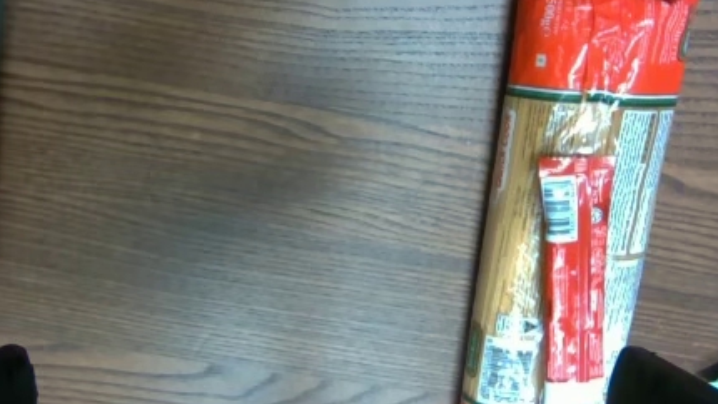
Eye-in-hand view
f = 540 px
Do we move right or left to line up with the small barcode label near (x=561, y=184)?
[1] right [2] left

1

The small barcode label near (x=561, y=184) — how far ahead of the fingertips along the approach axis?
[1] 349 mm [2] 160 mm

2

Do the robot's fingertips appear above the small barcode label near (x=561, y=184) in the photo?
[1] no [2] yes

1

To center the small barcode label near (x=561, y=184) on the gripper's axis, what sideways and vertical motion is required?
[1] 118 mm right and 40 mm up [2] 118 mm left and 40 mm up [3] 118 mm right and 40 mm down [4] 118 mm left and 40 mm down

3

